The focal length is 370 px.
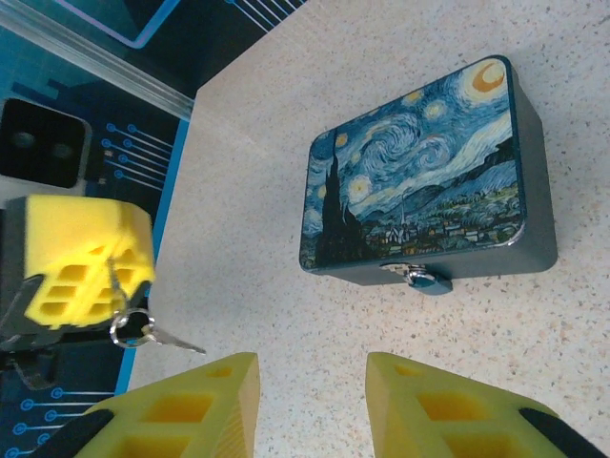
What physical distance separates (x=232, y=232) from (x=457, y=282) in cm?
35.1

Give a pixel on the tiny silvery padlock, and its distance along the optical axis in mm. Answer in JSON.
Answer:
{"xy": [425, 279], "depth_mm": 273}

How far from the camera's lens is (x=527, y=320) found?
0.246 m

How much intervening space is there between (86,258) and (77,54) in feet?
2.594

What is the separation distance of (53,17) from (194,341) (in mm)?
663

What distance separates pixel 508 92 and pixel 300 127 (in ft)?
1.037

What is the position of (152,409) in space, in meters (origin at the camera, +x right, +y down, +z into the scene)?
(-0.029, 0.033, 0.069)

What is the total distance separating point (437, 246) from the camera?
22.7 cm

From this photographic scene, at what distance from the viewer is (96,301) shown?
164 mm

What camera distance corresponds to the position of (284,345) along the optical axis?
403mm

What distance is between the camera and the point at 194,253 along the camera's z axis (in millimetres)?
618

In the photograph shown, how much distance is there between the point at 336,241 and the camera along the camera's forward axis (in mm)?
288

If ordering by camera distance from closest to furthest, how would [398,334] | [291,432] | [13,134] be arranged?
[13,134]
[398,334]
[291,432]

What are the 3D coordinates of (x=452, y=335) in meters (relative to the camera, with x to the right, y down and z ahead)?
(0.110, 0.077, 0.279)

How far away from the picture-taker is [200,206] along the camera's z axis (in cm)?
65.4

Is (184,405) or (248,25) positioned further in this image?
(248,25)

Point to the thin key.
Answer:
(174, 340)

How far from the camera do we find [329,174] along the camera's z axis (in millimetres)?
317

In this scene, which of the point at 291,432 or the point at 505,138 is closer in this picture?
the point at 505,138
